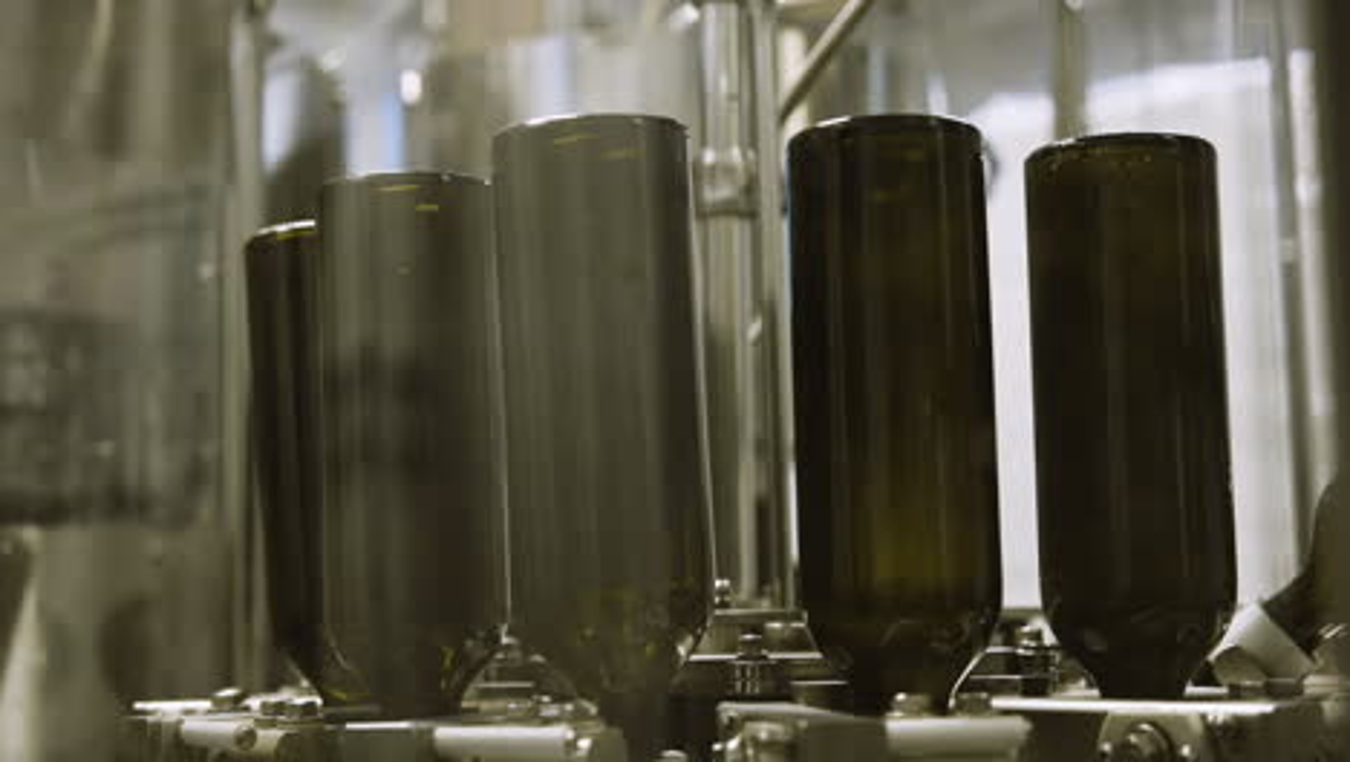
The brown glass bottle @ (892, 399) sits 1.029 m from the camera.
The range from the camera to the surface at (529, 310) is 1.083 m.
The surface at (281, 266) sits 1.231 m from the camera.
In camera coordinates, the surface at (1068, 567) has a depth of 1.069 m.
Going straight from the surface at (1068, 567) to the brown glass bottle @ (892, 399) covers 0.104 m.
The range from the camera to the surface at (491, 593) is 1.124 m.
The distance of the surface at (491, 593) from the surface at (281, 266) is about 0.201 m.
